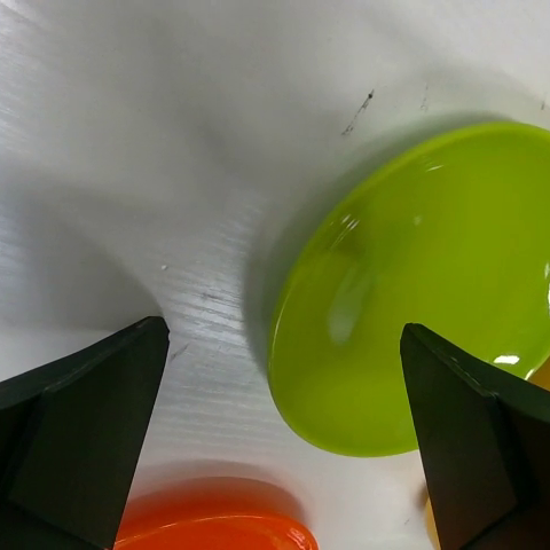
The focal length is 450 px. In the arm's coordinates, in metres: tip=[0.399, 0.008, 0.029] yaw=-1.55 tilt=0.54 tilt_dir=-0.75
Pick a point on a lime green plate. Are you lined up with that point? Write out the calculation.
Lime green plate: at (471, 240)
Going straight down, the gripper lands at: (279, 327)
Error right in the picture ≈ 0.083 m
Error up in the picture ≈ 0.015 m
Picture right, in the arm's axes = (cos(yaw), sin(yaw)) = (cos(-1.55), sin(-1.55)) = (0.021, -1.000)
Picture up, in the arm's axes = (-sin(yaw), cos(yaw)) = (1.000, 0.021)
Move = error right · picture right + error up · picture up = 0.083 · (0.021, -1.000) + 0.015 · (1.000, 0.021) = (0.017, -0.083) m
New position = tip + move = (0.399, 0.008) + (0.017, -0.083) = (0.416, -0.075) m
Length of the move = √(0.017² + (-0.083)²) = 0.085 m
Lined up (within 0.02 m)? 0.085 ≥ 0.02, so no
